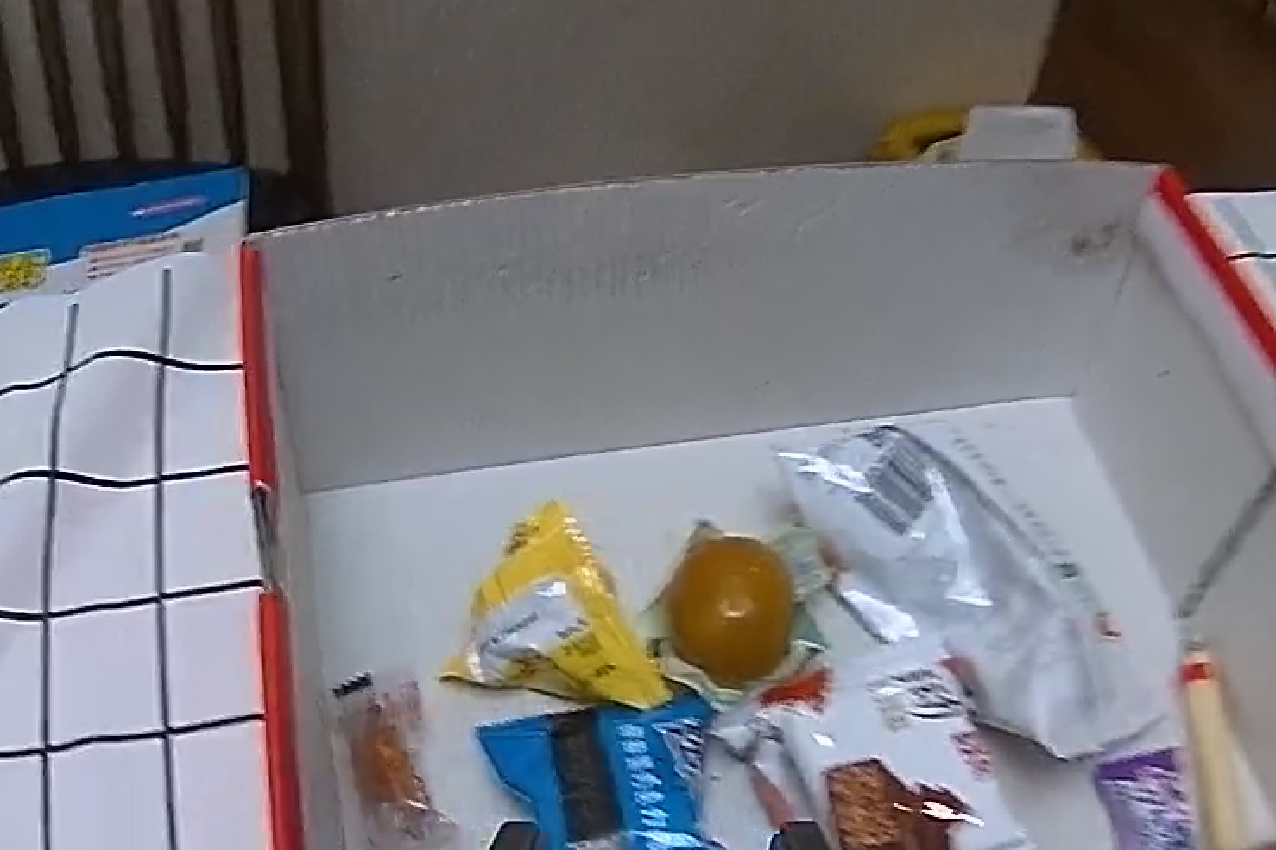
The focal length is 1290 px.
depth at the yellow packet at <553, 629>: 34.2 cm
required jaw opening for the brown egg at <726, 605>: 3.6 cm
